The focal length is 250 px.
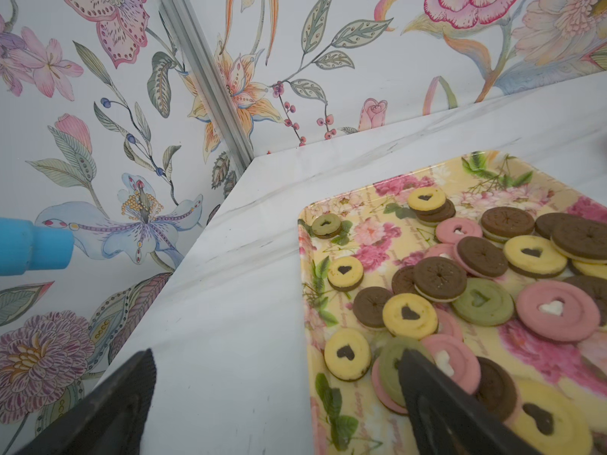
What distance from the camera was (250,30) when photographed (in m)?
0.428

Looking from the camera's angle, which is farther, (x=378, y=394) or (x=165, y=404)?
(x=165, y=404)

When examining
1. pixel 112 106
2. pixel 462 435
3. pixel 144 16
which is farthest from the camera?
pixel 144 16

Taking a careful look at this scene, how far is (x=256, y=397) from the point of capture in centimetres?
17.4

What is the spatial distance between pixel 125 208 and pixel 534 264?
1.381 ft

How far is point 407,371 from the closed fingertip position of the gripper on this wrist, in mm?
46

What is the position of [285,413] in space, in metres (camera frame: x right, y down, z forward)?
(-0.012, 0.109, 0.162)

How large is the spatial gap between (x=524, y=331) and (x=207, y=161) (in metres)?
0.486

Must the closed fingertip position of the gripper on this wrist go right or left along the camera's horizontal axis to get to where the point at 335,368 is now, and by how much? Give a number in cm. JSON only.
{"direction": "right", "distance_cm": 2.8}

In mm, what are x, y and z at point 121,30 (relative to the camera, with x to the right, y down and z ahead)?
(-259, -262, 332)

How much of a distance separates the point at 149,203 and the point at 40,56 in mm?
191

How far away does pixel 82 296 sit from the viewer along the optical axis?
27.3cm

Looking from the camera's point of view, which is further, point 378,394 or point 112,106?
point 112,106

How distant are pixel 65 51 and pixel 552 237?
1.605ft

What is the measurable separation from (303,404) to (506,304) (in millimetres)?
133

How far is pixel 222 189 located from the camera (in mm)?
519

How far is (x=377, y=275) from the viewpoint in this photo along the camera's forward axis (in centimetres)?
21.1

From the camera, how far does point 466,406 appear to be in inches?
2.88

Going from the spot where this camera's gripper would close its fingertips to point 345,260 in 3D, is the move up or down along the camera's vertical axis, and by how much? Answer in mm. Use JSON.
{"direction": "up", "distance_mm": 23}

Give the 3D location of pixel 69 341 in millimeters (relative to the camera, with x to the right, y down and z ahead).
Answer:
(-258, 118, 259)

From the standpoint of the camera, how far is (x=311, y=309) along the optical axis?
0.193m

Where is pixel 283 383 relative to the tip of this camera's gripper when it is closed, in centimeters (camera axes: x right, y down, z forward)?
(-0.5, 5.1, 7.9)

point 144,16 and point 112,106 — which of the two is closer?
point 112,106

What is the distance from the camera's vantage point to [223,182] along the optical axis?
525mm

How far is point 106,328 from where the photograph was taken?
0.293 metres

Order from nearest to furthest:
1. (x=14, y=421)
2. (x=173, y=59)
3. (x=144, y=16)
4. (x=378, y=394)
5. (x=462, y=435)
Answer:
(x=462, y=435) < (x=378, y=394) < (x=14, y=421) < (x=144, y=16) < (x=173, y=59)

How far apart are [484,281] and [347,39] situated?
0.398 m
